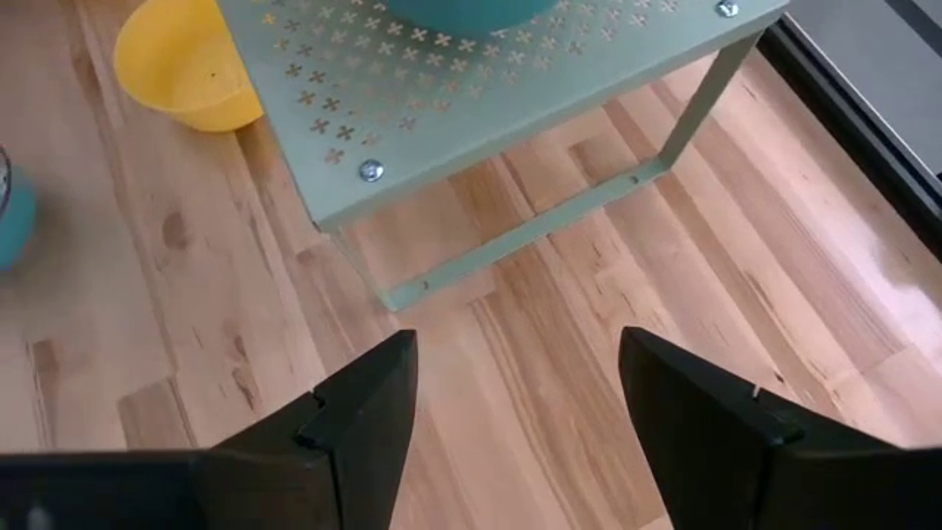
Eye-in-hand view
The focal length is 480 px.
Side of the yellow bowl @ (181,74) with respect to the end effector: left or right?
left

What's the forward offset of the yellow bowl @ (181,74) from the fingertips along the tool axis (mm)? A rough figure will do.
321

Up or down, and how much, to bring the fingers in line with the yellow bowl @ (181,74) in the wrist camera picture (mm)? A rough figure will do. Positive means up.
+67

